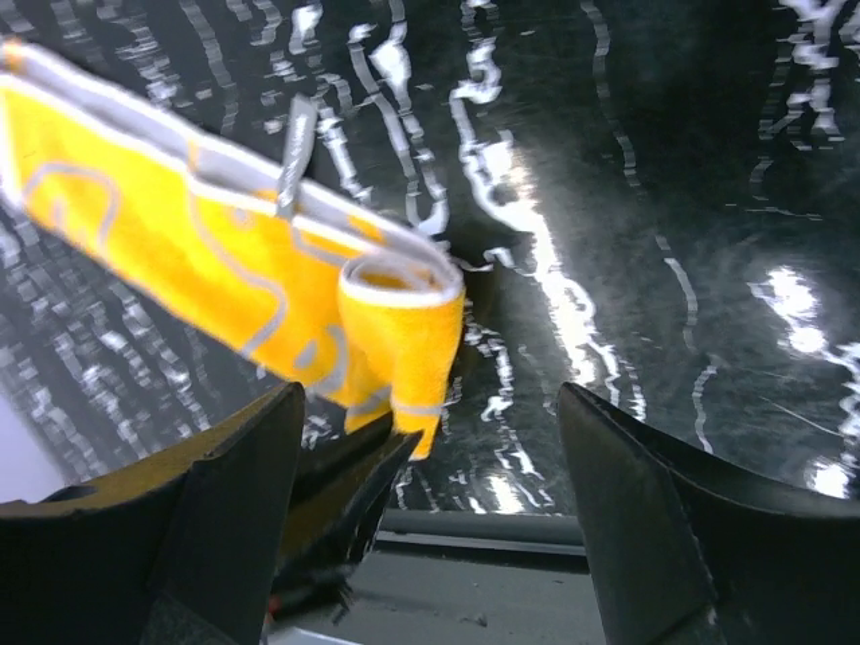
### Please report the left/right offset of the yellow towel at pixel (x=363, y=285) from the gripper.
3.1 centimetres to the left.

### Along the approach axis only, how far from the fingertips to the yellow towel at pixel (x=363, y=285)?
9.0 centimetres.

